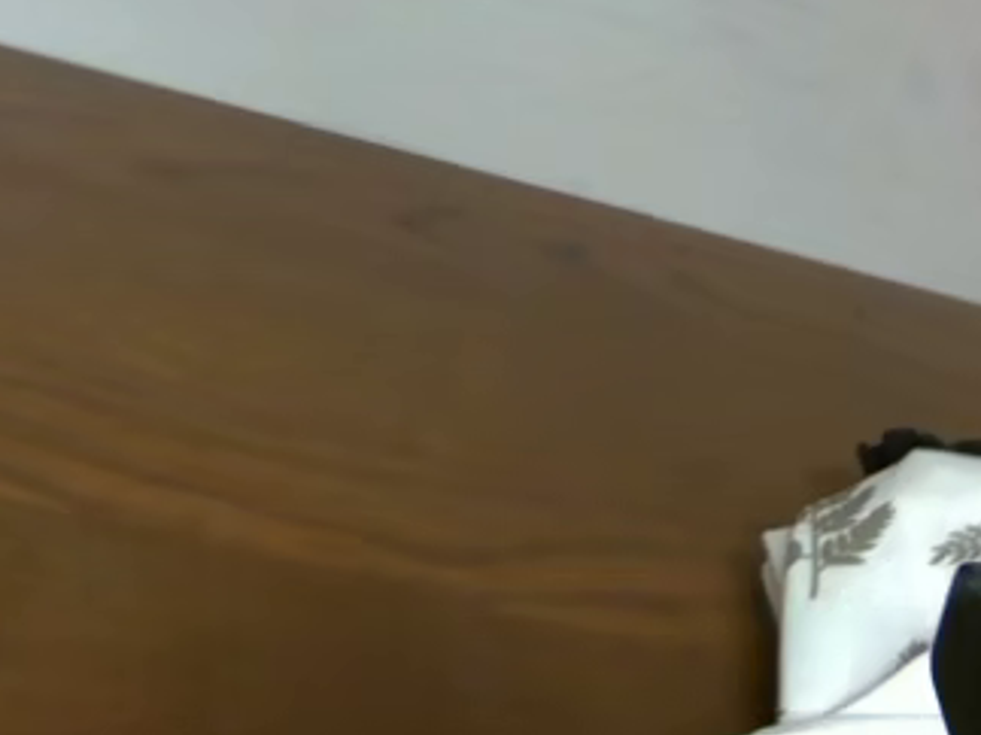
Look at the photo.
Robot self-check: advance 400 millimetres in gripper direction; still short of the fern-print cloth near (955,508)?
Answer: no
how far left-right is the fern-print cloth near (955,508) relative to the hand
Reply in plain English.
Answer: It's 154 millimetres to the right.
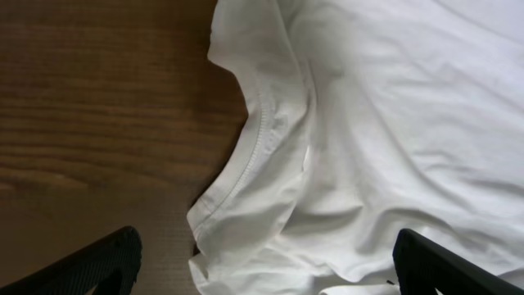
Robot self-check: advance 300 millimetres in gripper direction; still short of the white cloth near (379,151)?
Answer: no
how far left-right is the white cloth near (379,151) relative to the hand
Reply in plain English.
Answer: It's 110 millimetres to the right.
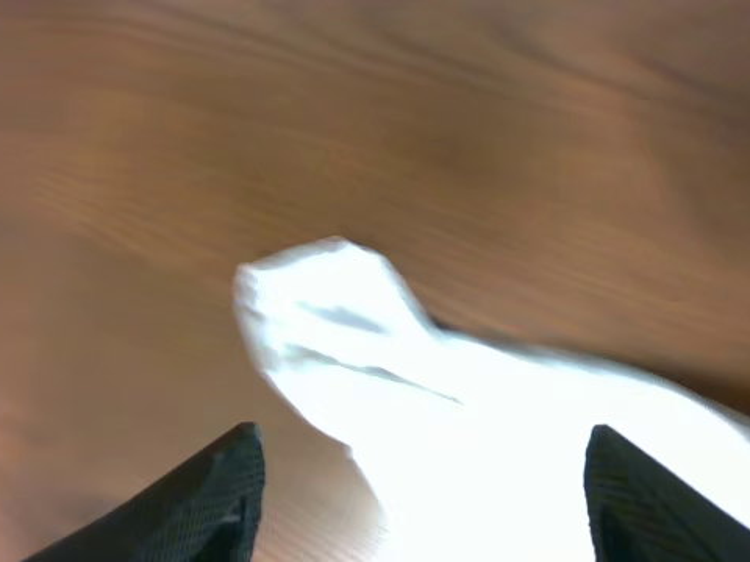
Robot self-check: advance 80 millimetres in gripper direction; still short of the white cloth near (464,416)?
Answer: yes
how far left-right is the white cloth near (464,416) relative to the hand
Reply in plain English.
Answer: It's 26 millimetres to the right.
